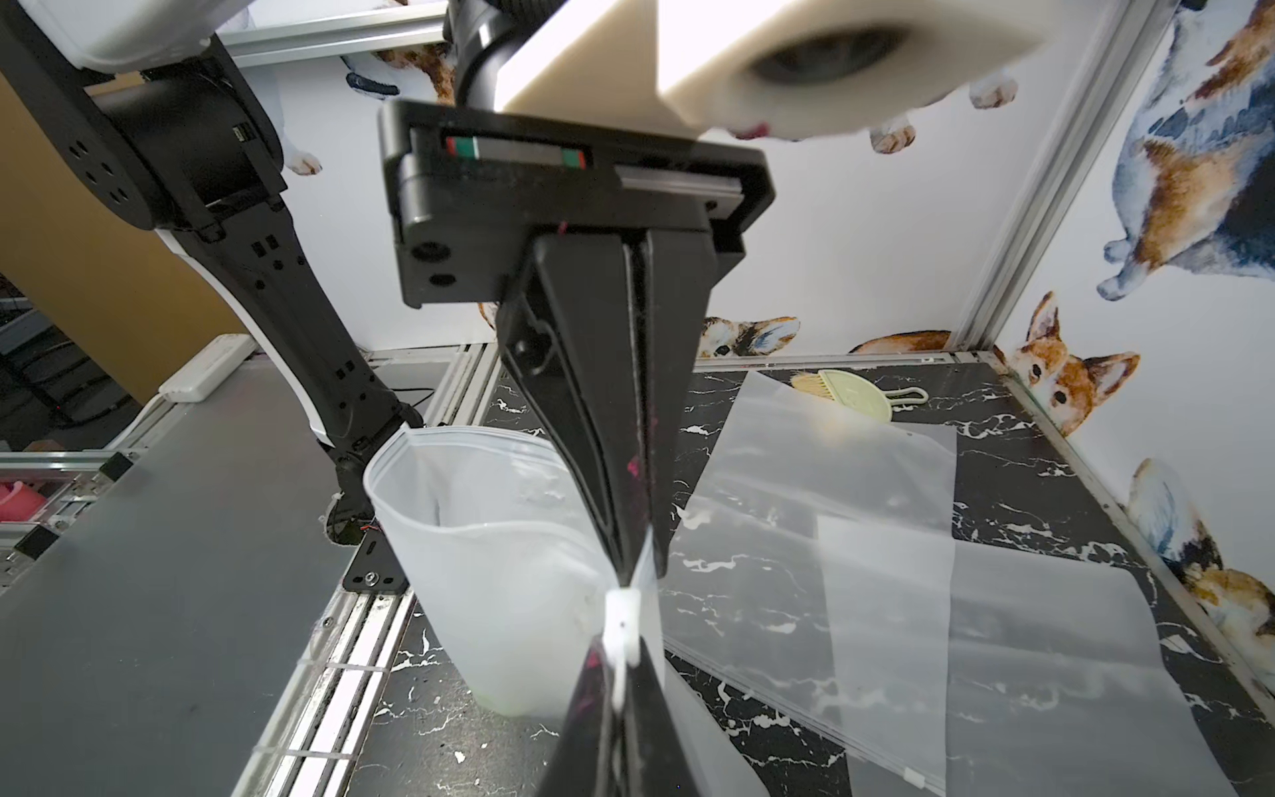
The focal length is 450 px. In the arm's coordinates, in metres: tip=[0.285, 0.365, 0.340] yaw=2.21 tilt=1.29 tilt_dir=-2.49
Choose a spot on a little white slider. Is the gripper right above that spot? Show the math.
Little white slider: at (622, 619)
Where the gripper would land: below the picture
Offset right in the picture ~ 0.001 m
Offset up in the picture ~ 0.003 m
Picture right, in the arm's axes = (cos(yaw), sin(yaw)) = (cos(2.21), sin(2.21)) = (-0.597, 0.803)
Picture up, in the arm's axes = (-sin(yaw), cos(yaw)) = (-0.803, -0.597)
Move = offset right * picture right + offset up * picture up = 0.001 * (-0.597, 0.803) + 0.003 * (-0.803, -0.597) = (-0.003, -0.001) m
Goal = tip + move = (0.285, 0.365) + (-0.003, -0.001) = (0.282, 0.364) m
Distance to move = sqrt((-0.003)**2 + (-0.001)**2) = 0.003 m
Lined up (within 0.02 m)? 0.003 < 0.02, so yes
